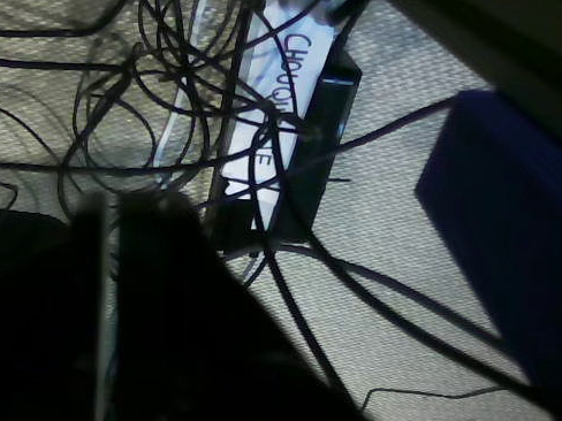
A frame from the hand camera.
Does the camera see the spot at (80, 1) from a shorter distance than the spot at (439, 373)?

yep

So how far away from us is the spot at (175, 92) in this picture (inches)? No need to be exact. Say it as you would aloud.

twenty-nine inches

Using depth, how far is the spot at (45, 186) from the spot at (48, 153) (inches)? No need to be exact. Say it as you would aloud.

two inches

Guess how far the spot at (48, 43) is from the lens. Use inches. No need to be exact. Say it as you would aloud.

twenty-seven inches

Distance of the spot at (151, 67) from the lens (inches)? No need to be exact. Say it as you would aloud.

twenty-eight inches

